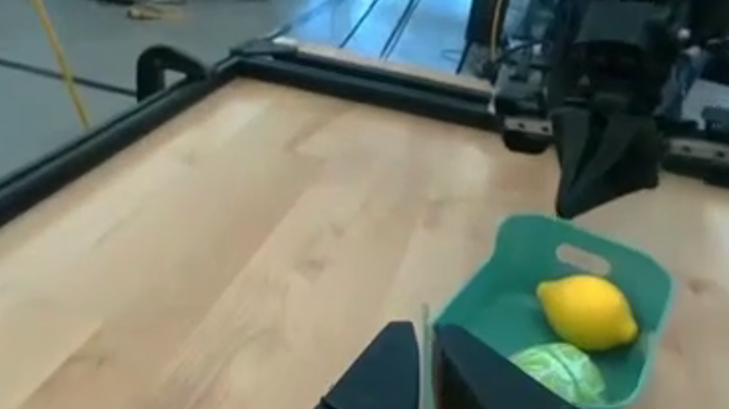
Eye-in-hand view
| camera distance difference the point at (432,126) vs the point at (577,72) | 22.0 cm. |
